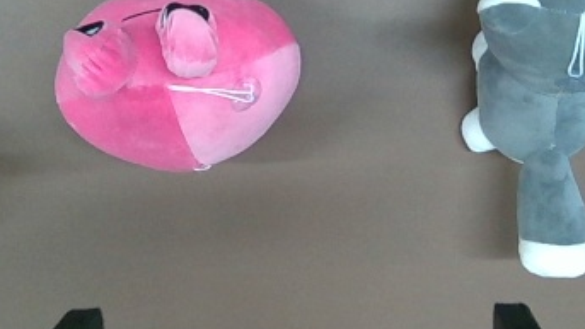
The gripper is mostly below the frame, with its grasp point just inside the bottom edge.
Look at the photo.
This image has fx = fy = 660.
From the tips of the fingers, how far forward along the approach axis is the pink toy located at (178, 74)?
Approximately 26.5cm.
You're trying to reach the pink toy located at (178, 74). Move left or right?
Left!
